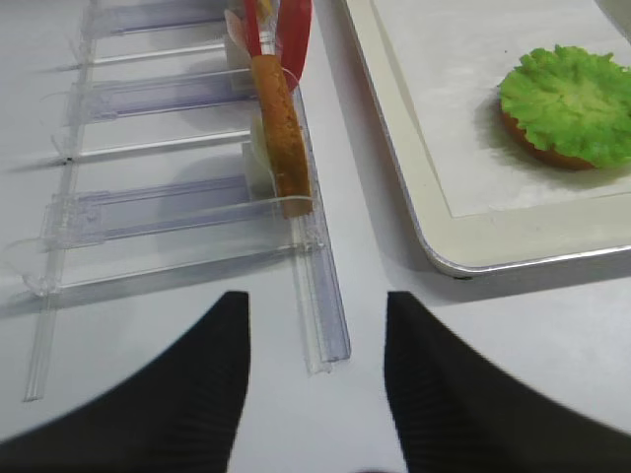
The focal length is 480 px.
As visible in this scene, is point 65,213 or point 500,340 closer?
point 500,340

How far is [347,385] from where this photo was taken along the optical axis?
29.6 cm

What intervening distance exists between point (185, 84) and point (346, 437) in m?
0.32

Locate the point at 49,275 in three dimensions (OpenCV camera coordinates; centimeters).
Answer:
(-18.6, 4.3, 33.9)

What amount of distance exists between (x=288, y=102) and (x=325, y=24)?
24.6cm

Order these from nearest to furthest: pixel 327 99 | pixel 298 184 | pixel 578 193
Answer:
1. pixel 298 184
2. pixel 578 193
3. pixel 327 99

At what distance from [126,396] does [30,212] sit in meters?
0.36

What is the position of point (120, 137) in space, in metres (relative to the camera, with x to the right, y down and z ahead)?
(-0.165, -0.065, 0.408)

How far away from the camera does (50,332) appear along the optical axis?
12.52 inches

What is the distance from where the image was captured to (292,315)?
32.0cm

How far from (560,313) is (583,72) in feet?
0.66

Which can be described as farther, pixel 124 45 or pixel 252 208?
pixel 124 45

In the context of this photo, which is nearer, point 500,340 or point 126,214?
point 500,340

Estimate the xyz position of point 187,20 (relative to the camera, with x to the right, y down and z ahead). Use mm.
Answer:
(-129, -195, 489)

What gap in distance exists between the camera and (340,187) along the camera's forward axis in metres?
0.38

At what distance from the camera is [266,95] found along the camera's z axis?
27.3 centimetres

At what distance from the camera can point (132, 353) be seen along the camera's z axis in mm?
310

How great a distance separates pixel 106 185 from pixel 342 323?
215mm

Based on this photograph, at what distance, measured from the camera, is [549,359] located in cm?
30.1

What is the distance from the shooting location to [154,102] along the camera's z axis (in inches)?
16.87

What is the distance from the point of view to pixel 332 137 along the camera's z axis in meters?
0.40

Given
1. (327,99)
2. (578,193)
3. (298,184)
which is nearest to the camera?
(298,184)

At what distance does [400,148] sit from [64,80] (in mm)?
316
